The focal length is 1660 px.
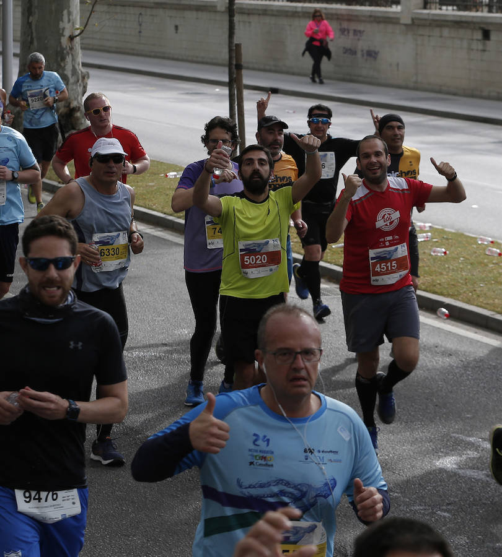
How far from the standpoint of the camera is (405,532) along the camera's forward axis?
3558mm

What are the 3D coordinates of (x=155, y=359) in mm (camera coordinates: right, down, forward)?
(-782, 666, 13564)

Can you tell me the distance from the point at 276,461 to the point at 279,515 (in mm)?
1879

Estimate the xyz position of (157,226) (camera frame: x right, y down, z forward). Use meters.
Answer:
(-1.24, -0.70, 22.13)

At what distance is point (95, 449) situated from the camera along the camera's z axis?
34.3 ft

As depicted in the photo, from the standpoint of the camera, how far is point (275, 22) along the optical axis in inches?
2156

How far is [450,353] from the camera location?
45.9 feet

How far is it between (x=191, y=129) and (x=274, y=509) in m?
30.2

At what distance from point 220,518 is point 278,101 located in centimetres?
3924

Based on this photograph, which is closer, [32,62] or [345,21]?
[32,62]

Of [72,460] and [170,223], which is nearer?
[72,460]

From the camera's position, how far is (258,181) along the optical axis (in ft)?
34.9

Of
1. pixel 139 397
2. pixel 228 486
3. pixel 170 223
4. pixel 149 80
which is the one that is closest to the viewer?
pixel 228 486

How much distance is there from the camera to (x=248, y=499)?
5516mm

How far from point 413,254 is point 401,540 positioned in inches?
408

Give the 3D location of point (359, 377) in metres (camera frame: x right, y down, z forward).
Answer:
(0.73, 0.67, 11.19)

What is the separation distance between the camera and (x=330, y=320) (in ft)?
50.8

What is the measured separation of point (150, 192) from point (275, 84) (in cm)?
2610

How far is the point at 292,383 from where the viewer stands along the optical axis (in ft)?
18.3

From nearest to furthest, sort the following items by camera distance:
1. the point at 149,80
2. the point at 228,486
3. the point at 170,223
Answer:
the point at 228,486 < the point at 170,223 < the point at 149,80

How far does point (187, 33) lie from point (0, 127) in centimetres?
4796

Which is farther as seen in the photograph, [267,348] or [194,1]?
[194,1]

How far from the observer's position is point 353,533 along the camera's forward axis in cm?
890
